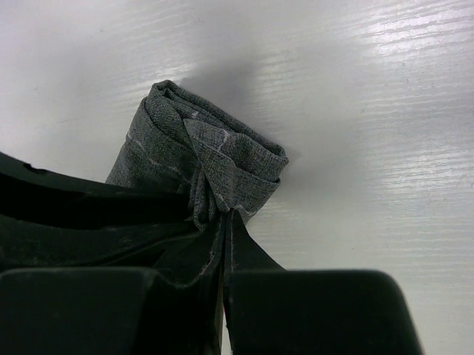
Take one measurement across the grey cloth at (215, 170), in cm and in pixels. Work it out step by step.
Actual span ~ 8.3 cm
Endpoints: (130, 127), (269, 197)
Span in the image = sqrt((269 - 130)**2 + (197 - 127)**2) = 156 px
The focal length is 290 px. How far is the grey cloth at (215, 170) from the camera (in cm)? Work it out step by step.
Distance from the camera = focal length * actual span / span in the image = 290 * 8.3 / 156 = 15.4 cm
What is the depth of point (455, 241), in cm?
15.2
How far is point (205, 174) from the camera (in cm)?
14.0
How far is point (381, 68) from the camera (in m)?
0.14
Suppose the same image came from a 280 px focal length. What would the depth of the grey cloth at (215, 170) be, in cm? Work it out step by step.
Distance from the camera = focal length * actual span / span in the image = 280 * 8.3 / 156 = 14.9 cm
